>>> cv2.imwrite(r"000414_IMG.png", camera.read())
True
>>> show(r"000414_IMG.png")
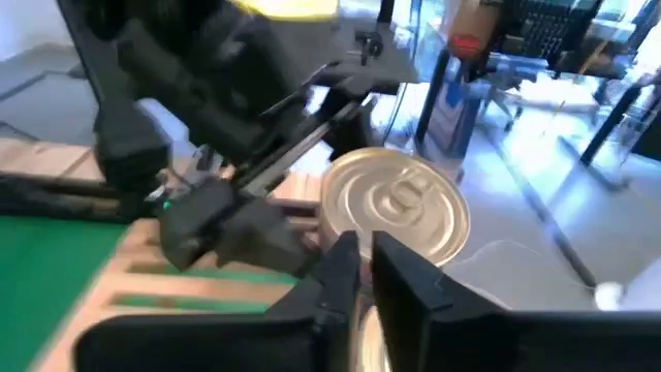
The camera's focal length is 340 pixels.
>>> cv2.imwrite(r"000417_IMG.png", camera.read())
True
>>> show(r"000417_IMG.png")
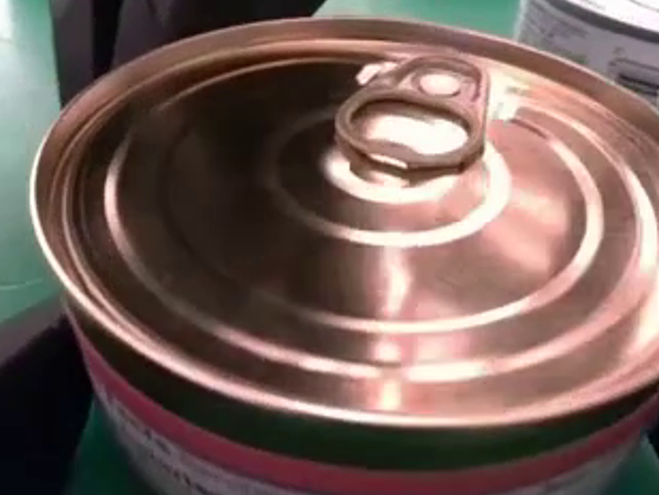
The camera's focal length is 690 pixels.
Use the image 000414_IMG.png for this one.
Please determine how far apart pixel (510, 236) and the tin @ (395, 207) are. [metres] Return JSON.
{"answer_m": 2.0}
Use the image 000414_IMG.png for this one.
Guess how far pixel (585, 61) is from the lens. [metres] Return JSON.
{"answer_m": 2.0}
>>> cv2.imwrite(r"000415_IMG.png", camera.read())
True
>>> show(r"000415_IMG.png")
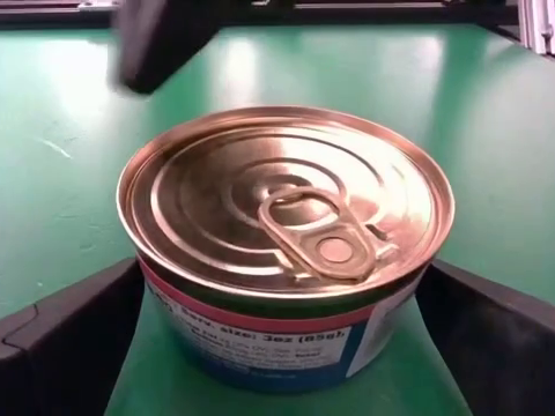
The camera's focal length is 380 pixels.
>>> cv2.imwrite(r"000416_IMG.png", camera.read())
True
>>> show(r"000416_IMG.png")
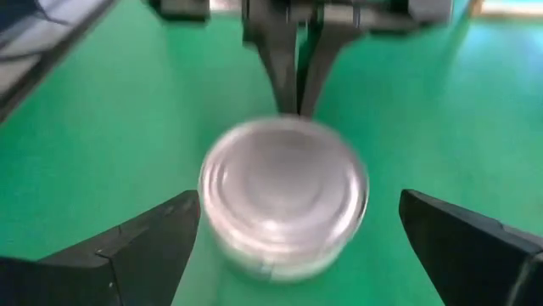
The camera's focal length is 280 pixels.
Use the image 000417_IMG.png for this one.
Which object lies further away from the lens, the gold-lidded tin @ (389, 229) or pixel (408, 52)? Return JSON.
{"answer": "pixel (408, 52)"}
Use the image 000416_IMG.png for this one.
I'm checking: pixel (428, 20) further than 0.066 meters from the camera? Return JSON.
{"answer": true}
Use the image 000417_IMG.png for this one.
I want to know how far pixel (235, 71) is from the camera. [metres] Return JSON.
{"answer_m": 0.1}
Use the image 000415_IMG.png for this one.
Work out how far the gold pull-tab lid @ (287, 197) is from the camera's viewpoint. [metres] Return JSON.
{"answer_m": 0.1}
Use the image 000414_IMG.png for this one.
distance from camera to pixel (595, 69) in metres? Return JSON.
{"answer_m": 2.0}
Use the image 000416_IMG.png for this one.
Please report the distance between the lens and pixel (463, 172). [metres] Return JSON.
{"answer_m": 0.2}
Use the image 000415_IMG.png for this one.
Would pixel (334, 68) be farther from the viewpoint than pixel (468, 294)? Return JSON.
{"answer": true}
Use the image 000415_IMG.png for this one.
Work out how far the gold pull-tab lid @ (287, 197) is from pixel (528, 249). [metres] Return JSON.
{"answer_m": 0.1}
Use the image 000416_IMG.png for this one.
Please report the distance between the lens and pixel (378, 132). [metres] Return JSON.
{"answer_m": 0.2}
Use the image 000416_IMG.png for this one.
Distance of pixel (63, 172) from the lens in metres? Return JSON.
{"answer_m": 0.2}
